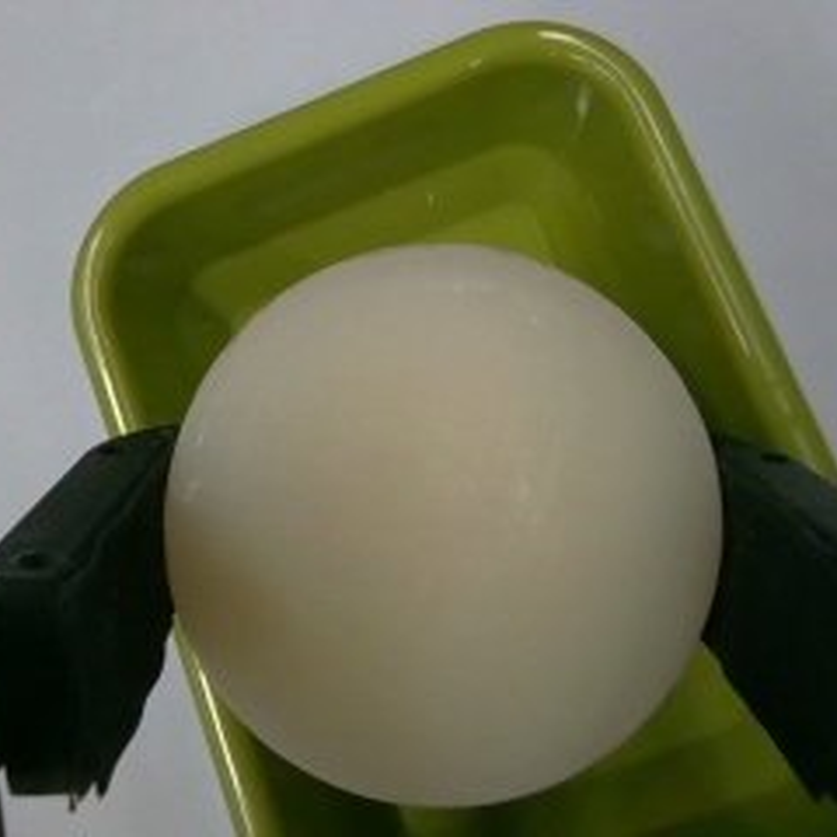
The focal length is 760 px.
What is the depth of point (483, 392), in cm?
6.8
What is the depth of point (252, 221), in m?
0.12
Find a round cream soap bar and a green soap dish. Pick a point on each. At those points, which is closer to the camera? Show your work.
Round cream soap bar: pixel (444, 493), depth ~ 6.7 cm
Green soap dish: pixel (500, 148), depth ~ 12.5 cm
Depths: 6.7 < 12.5
Closer: round cream soap bar
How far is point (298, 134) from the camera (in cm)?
11.2
